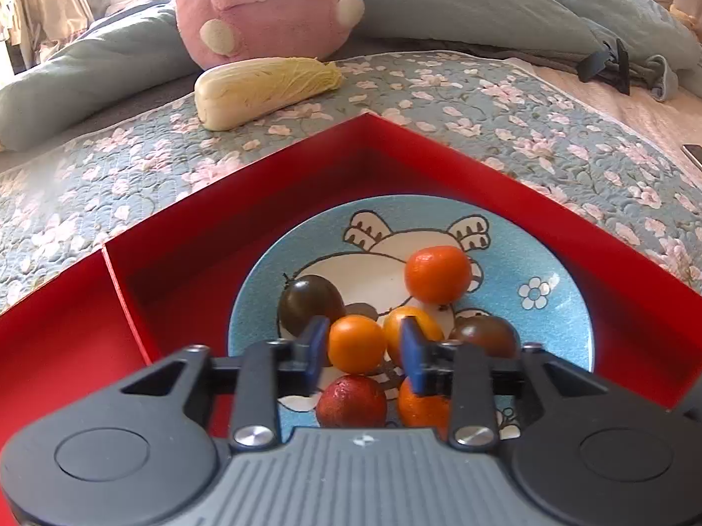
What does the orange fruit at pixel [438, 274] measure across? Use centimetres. 3.9cm
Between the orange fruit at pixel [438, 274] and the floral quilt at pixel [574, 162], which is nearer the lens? The orange fruit
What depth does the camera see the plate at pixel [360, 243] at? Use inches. 10.2in
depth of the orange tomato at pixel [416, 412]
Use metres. 0.153m
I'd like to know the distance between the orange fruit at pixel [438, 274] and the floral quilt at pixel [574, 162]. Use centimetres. 26.4cm
